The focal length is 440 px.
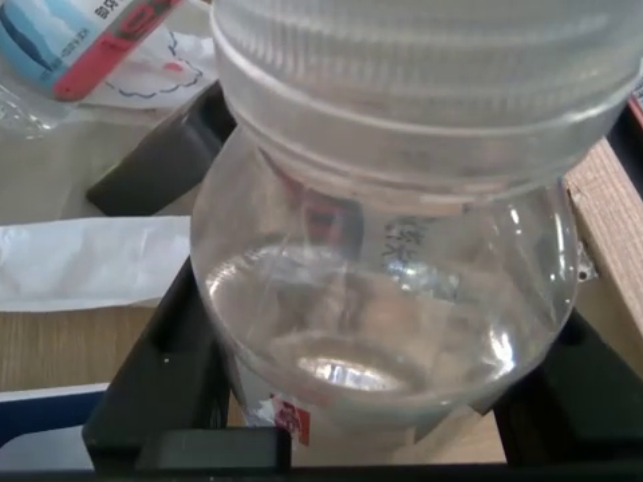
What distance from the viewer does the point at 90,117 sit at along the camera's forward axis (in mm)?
283

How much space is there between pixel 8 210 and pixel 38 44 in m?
0.087

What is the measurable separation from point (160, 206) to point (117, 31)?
0.103 meters

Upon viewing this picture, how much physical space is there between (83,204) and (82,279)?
107 millimetres

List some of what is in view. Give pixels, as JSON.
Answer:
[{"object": "clear bottle", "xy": [390, 308]}]

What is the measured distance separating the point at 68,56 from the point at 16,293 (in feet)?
0.380

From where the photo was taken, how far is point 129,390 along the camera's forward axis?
0.075 meters

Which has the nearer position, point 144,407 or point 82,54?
point 144,407

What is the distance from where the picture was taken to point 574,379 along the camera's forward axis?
0.074 meters

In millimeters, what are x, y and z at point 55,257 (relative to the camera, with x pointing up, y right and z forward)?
(-7, -105, 167)

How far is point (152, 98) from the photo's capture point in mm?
296

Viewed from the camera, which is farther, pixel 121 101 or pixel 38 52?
pixel 121 101

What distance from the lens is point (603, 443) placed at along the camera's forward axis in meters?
0.065

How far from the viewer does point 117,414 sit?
0.231ft

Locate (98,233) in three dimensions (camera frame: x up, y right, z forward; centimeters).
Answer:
(0.3, -9.2, 17.7)

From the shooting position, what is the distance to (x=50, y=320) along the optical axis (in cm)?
21.8

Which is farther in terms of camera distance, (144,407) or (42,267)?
(42,267)

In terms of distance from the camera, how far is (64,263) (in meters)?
0.169
